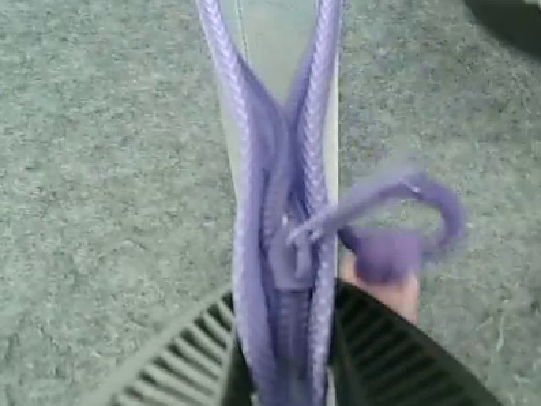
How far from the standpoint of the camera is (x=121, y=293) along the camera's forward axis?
31.2 cm

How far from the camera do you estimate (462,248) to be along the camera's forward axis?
1.102 feet

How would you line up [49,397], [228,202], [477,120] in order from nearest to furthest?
[49,397]
[228,202]
[477,120]

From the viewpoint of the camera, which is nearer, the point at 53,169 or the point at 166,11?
the point at 53,169

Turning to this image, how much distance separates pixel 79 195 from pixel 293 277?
244 mm

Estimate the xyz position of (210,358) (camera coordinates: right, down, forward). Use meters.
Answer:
(-0.010, 0.025, 0.102)

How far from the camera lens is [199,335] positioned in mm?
109

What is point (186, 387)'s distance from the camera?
9.6cm

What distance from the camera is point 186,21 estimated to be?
0.391 metres

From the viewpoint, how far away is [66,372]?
0.964ft

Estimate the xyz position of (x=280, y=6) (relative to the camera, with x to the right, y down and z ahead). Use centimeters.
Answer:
(0.6, -12.4, 38.5)

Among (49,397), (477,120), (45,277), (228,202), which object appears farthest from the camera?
(477,120)

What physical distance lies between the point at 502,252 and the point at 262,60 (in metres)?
0.179

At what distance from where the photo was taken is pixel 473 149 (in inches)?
14.41

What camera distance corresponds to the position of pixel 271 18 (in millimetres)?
380

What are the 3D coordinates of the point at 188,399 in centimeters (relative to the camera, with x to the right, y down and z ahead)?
(-1.2, 2.9, 9.3)

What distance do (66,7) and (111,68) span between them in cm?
5.4

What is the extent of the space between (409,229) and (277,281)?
0.238 metres

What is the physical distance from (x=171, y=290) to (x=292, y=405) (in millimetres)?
204

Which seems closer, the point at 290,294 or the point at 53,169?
the point at 290,294

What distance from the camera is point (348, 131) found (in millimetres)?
365

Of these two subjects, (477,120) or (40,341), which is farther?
(477,120)

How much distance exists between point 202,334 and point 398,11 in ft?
1.158
